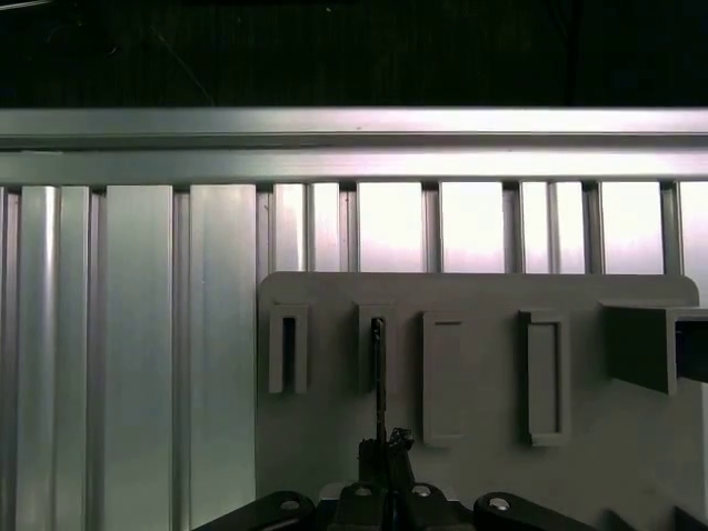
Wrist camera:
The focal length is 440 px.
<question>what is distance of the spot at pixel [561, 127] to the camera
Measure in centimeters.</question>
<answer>21.4 cm</answer>
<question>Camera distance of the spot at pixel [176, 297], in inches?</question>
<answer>8.0 in</answer>
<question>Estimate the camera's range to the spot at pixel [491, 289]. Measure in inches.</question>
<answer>8.0 in</answer>
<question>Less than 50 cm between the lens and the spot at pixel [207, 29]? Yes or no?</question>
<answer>no</answer>
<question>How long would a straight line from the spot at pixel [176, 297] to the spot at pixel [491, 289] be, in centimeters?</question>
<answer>14.7 cm</answer>
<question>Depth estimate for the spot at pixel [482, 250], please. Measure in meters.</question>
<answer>0.210 m</answer>
